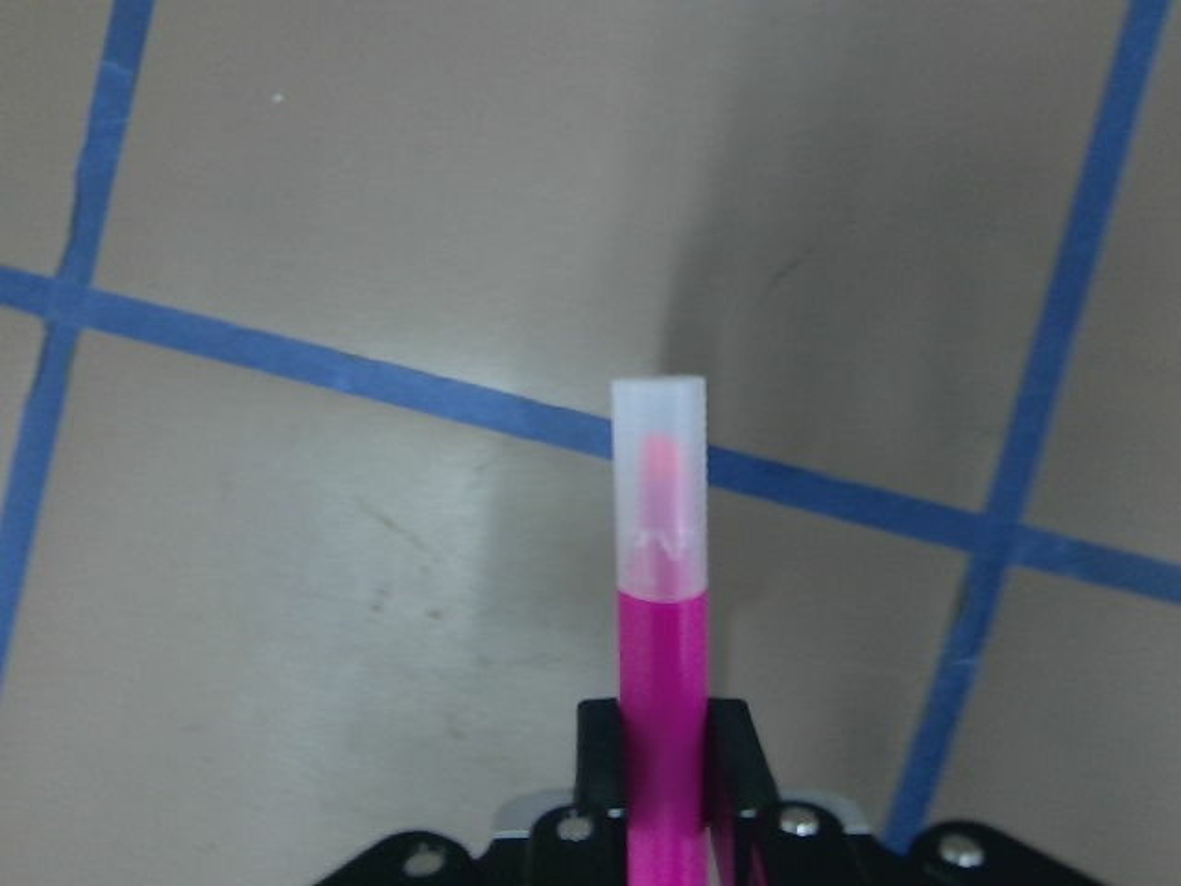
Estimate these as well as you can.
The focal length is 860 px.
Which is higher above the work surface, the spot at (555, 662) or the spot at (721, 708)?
The spot at (721, 708)
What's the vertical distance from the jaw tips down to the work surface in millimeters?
66 millimeters
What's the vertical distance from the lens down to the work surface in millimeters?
222 millimeters
